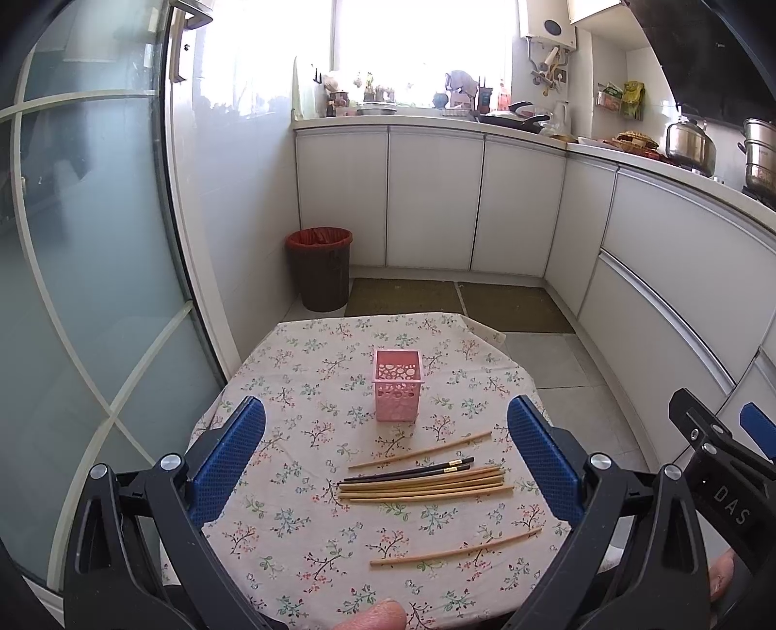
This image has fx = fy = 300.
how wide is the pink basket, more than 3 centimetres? Yes
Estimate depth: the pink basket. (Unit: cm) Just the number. 44.5
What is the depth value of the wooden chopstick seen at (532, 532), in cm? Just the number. 30.1
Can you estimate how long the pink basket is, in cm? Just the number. 12.1
